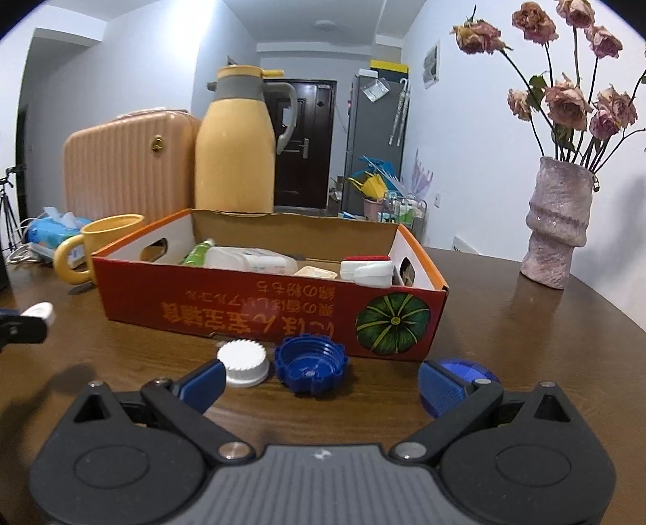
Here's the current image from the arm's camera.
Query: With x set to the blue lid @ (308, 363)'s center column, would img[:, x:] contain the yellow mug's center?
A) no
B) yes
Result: A
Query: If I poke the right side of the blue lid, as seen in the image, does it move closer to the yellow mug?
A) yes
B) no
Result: A
